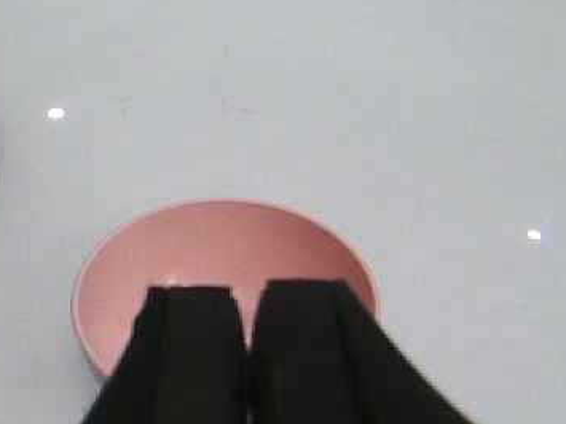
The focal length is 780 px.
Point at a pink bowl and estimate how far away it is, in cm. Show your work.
Pixel: (231, 243)
Edges: (72, 306), (345, 243)
Span in pixels = √((345 - 72)² + (306 - 243)²) = 280 px
Actual span ≈ 13.3 cm
Depth = focal length × actual span / span in pixels = 780 × 13.3 / 280 = 37.0 cm
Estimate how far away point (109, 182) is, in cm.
50.8
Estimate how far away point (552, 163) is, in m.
0.54
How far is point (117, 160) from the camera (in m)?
0.53
